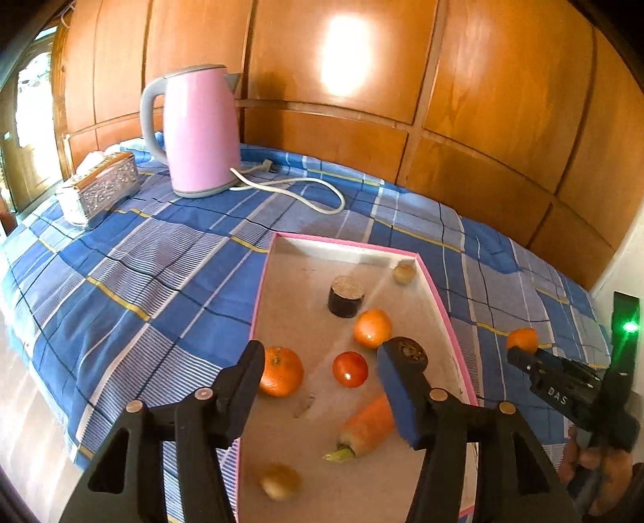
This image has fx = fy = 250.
- Looking at the tray at 434,296, would the orange at 282,371 have to come closer to the camera or go farther from it to end up there?
- Farther.
- Is the red tomato at 349,368 less than 7 centimetres wide from edge to edge? (yes/no)
- Yes.
- In terms of the image's left and right, which way does the tray at 434,296 go to reach the orange at 282,371?
- Left.
